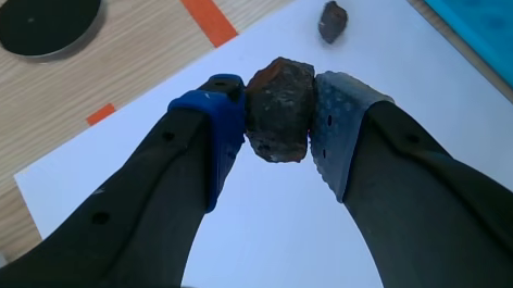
Sorting objects by depth in ascending order, with depth measured from the camera, which comes first, the mineral or the iron filings?
[A] the mineral
[B] the iron filings
=> [A]
If a person has spotted the iron filings, is looking rightward in the picture the right advice for finding the mineral?
[A] yes
[B] no
=> [A]
Suppose the mineral is to be moved into the iron filings's column of the photo. Is the needed shift toward the left?
[A] yes
[B] no
=> [A]
Scrolling through this picture from its lower end, which of the mineral or the iron filings do you come across first?
[A] the mineral
[B] the iron filings
=> [A]
Does the mineral fail to be farther from the camera than the iron filings?
[A] no
[B] yes
=> [B]
